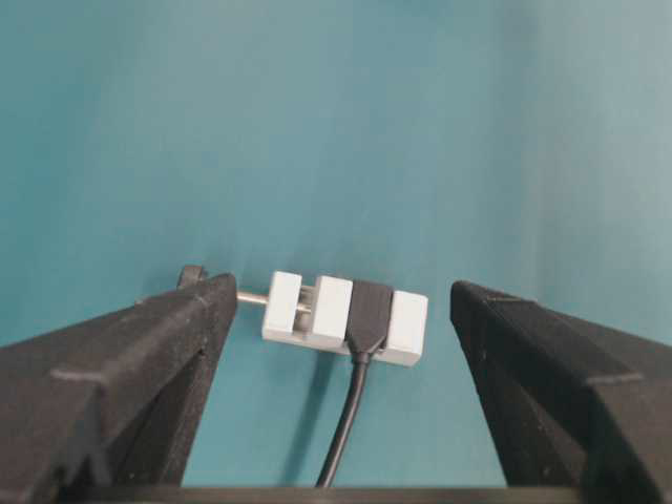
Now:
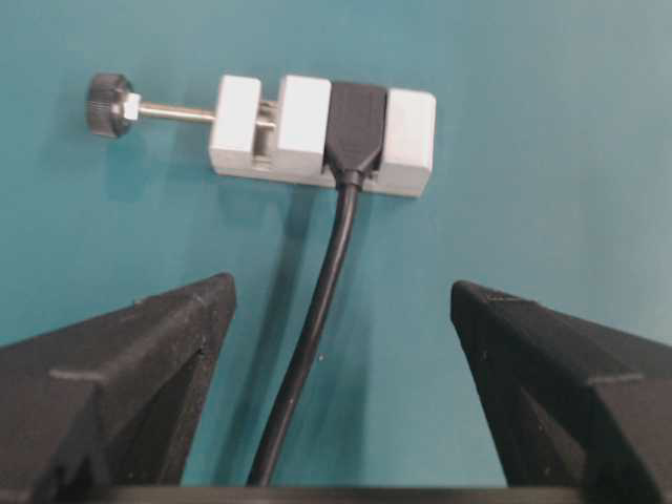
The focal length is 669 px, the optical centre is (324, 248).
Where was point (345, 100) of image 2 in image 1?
[362, 296]
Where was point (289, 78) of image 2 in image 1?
[323, 277]
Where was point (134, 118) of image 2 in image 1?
hidden
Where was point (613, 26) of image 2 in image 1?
[568, 236]
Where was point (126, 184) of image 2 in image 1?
hidden
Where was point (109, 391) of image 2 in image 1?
on the gripper
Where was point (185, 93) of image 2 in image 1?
[242, 271]
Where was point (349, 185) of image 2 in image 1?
[361, 363]
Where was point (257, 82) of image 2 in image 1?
[299, 277]
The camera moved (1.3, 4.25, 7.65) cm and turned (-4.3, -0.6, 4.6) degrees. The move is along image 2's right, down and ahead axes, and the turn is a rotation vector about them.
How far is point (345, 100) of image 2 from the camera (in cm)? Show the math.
In image 1: (362, 296)
Lens distortion: small
With the camera's turn undone = (362, 296) rotated by (4.3, 0.6, -4.6) degrees = (371, 242)
Parallax in y = 242 - 100 = 142 px
Pixels from centre = 242 - 248 = -6 px
Depth = (focal length · move down - pixels from centre · move ahead) / parallax = (669 · 4.25 - (-6) · 7.65) / 142 = (2843.25 - (-45.9)) / 142 = 2889.15 / 142 = 20.3 cm
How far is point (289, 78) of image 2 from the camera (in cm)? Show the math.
In image 1: (323, 277)
Lens distortion: small
With the camera's turn undone = (323, 277) rotated by (4.3, 0.6, -4.6) degrees = (330, 227)
Parallax in y = 227 - 78 = 149 px
Pixels from centre = 227 - 248 = -21 px
Depth = (focal length · move down - pixels from centre · move ahead) / parallax = (669 · 4.25 - (-21) · 7.65) / 149 = (2843.25 - (-160.65)) / 149 = 3003.9 / 149 = 20.2 cm
